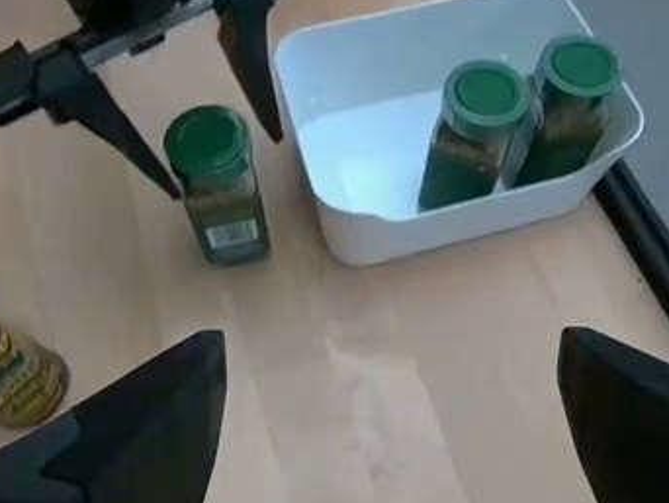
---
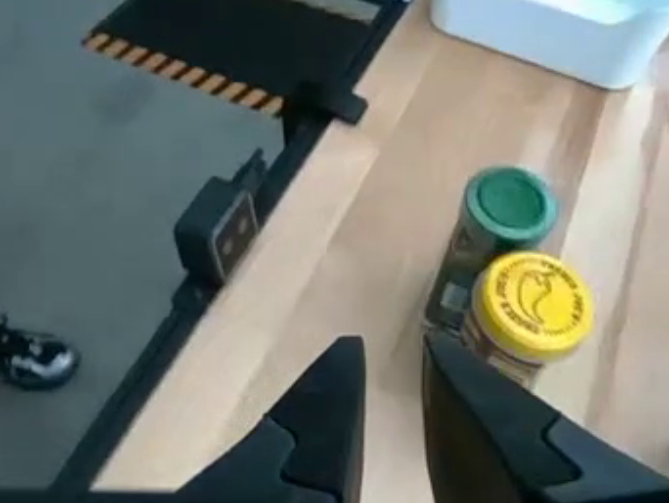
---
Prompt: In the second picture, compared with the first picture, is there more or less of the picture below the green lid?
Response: Less.

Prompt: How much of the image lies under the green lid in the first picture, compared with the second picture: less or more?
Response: More.

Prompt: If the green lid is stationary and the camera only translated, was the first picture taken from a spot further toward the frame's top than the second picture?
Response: No.

